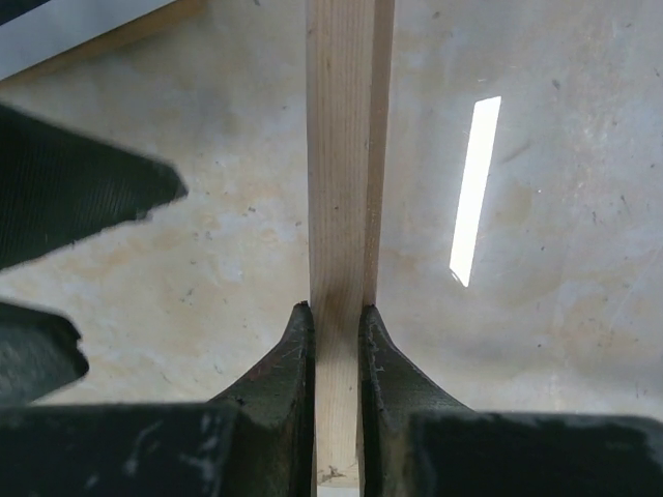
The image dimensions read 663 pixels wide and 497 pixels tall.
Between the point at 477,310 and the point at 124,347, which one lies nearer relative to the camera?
the point at 477,310

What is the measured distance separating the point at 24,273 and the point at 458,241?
9.36 inches

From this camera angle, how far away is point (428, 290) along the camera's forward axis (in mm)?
204

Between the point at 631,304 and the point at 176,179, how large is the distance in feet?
0.63

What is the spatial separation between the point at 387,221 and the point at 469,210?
34 mm

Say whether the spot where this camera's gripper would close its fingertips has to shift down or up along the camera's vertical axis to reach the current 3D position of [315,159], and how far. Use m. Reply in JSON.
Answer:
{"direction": "up", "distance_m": 0.043}

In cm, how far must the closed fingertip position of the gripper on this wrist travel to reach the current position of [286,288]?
7.7

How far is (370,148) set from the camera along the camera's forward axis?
110mm

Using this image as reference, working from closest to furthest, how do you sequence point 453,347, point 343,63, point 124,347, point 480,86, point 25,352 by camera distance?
point 25,352 → point 343,63 → point 480,86 → point 453,347 → point 124,347

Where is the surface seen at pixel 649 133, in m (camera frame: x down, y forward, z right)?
(-0.041, 0.153, 0.114)

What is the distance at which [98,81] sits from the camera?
0.19 meters

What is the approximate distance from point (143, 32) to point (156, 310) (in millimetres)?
140

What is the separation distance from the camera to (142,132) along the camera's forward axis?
0.653 feet

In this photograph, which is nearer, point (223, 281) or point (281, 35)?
point (281, 35)

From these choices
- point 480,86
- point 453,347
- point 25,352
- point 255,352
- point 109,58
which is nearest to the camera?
point 25,352

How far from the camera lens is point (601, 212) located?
0.557 feet

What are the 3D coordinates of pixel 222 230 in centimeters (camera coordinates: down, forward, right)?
(-0.8, 21.4, -5.1)

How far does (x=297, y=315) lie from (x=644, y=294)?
0.499ft

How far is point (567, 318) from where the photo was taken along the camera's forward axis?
0.639ft

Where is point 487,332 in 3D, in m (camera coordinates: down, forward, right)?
(0.040, 0.208, 0.074)

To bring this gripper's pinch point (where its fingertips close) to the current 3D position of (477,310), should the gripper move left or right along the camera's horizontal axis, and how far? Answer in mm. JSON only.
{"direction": "right", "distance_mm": 63}

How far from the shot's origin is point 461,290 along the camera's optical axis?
20.0 cm

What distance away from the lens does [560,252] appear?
181mm

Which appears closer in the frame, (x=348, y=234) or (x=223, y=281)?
(x=348, y=234)

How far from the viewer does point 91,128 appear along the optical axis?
204mm

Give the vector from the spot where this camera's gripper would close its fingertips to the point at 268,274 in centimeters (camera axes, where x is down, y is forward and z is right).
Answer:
(-0.9, 7.1, -3.4)

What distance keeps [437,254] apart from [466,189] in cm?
3.2
